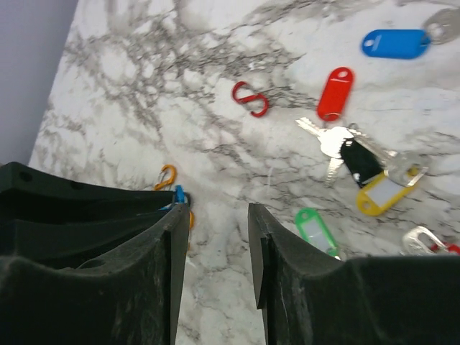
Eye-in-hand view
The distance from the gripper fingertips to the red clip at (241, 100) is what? 17.4cm
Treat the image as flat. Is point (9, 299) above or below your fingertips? below
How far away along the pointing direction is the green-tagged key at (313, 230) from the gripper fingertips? 3.4cm
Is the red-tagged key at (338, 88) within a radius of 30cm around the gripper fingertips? yes
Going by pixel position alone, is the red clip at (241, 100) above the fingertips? yes
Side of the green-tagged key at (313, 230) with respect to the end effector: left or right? right
